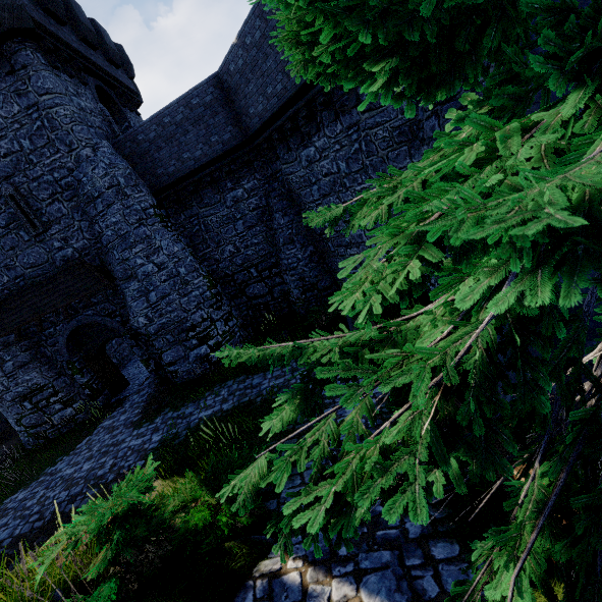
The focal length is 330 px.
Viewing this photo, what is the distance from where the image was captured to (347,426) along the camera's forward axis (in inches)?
74.7

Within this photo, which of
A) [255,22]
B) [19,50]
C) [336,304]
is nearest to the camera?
[336,304]

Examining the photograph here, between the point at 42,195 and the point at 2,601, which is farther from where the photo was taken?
the point at 42,195

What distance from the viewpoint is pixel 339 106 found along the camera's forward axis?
32.6 ft

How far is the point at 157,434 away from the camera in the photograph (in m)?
11.5

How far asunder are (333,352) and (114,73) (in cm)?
2259

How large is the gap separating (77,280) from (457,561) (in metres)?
15.7

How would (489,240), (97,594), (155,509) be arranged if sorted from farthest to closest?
(155,509), (97,594), (489,240)

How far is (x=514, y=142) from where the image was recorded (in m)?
1.63

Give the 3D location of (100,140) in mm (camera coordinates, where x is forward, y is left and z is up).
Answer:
(13568, 8204, 6570)

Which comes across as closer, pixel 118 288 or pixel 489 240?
pixel 489 240

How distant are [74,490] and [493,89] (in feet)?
46.4

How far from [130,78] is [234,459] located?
24.2 meters

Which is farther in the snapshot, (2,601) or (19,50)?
(19,50)

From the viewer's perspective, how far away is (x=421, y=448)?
1.62m

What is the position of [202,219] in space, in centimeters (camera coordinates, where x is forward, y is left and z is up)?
(1606, 482, 396)

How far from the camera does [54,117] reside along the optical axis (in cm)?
1255

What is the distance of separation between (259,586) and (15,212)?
16.3 metres

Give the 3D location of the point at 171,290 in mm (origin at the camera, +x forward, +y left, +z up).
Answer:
(13880, 5479, 419)

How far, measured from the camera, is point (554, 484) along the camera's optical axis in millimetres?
1924

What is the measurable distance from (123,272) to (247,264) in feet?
18.1

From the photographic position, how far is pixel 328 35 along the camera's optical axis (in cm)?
217

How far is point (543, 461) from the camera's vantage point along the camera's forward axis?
2072 mm
